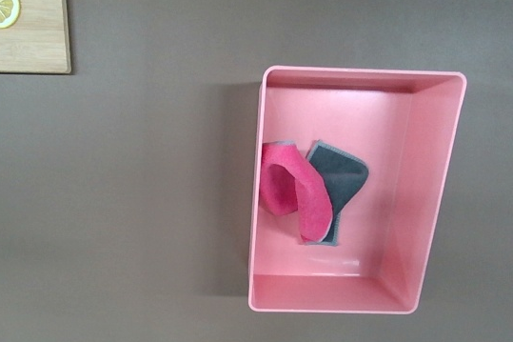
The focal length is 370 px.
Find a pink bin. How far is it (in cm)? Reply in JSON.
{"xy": [393, 118], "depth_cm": 53.7}
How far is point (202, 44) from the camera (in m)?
0.51
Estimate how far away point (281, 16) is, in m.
0.50
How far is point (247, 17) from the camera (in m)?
0.50
